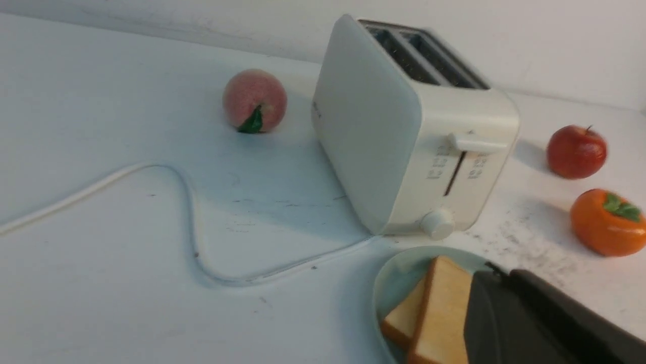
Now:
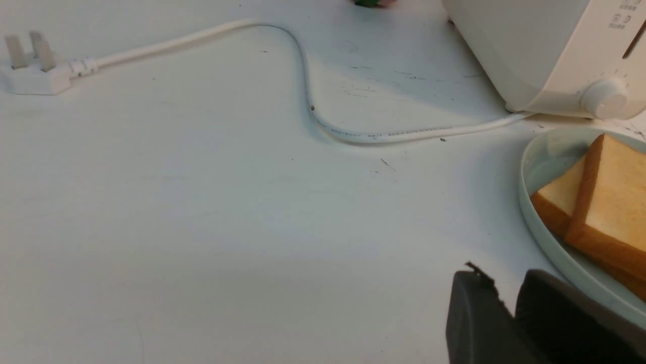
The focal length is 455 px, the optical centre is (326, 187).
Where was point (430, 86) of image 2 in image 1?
[304, 212]
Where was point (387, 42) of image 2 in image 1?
[267, 168]
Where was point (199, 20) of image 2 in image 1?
[89, 168]
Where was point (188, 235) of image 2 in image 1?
out of view
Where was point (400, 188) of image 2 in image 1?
[274, 328]
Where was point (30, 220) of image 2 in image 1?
out of view
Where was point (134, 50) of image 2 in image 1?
[24, 214]
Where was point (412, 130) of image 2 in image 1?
[286, 263]
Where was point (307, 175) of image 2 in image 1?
[190, 329]
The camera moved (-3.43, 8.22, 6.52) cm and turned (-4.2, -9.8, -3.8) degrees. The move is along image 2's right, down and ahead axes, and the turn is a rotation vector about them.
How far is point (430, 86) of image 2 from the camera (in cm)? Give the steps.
In image 1: (304, 212)
Lens distortion: small
Without the rotation = (304, 212) rotated by (4.2, 9.8, 3.8) degrees = (382, 180)
Shift in y = 180 - 86 = 94 px
Pixels from centre = 180 - 187 = -7 px
Depth = (focal length * move down - pixels from centre * move ahead) / shift = (455 * 8.22 - (-7) * 6.52) / 94 = (3740.1 - (-45.64)) / 94 = 3785.74 / 94 = 40.3 cm
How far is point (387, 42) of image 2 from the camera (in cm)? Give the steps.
In image 1: (267, 168)
Lens distortion: small
Without the rotation = (267, 168) rotated by (4.2, 9.8, 3.8) degrees = (348, 133)
Shift in y = 133 - 42 = 91 px
Pixels from centre = 133 - 187 = -54 px
Depth = (focal length * move down - pixels from centre * move ahead) / shift = (455 * 8.22 - (-54) * 6.52) / 91 = (3740.1 - (-352.08)) / 91 = 4092.18 / 91 = 45.0 cm
